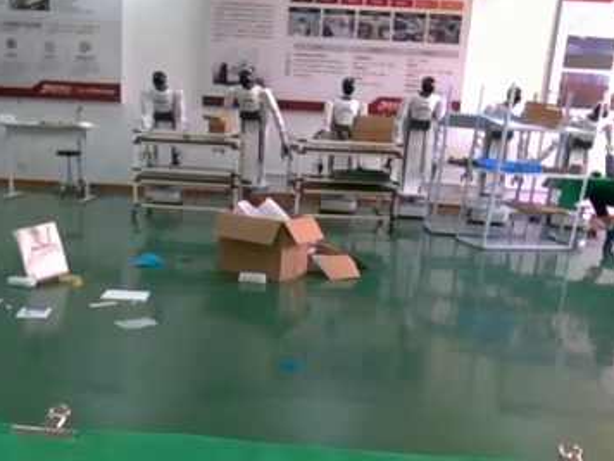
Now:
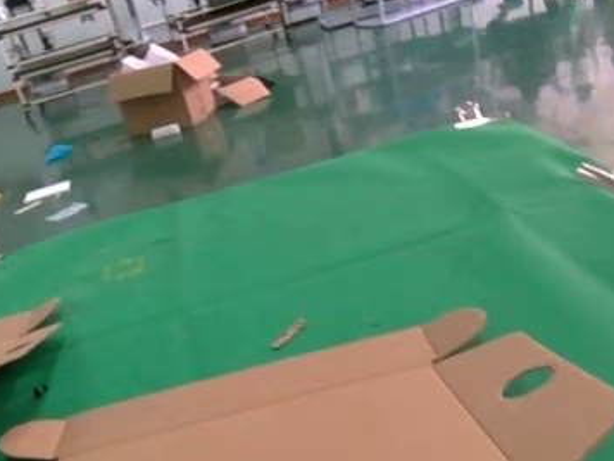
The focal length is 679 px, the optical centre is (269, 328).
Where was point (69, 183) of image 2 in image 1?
[148, 294]
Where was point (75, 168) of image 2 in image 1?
[156, 274]
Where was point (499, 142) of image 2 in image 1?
out of view
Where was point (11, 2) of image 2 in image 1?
[158, 115]
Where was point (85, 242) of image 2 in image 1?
[160, 453]
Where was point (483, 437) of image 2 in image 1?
out of view
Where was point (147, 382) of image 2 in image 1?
out of view
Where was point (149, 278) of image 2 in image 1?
out of view
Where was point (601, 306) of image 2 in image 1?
out of view
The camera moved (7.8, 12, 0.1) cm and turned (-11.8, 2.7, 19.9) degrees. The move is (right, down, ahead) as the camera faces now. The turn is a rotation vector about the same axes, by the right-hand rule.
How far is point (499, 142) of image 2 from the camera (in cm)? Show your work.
Match in image 1: out of view, so can't triangulate
Estimated depth ≈ 69.0 cm
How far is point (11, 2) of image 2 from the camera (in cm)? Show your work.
Match in image 1: (158, 115)
Lens distortion: small
Corrected for the turn = (158, 115) rotated by (11.8, -2.7, -19.9) degrees = (16, 11)
Disparity in y = 11 - 2 = 9 px, too small to triangulate
Estimated depth ≈ 632.3 cm
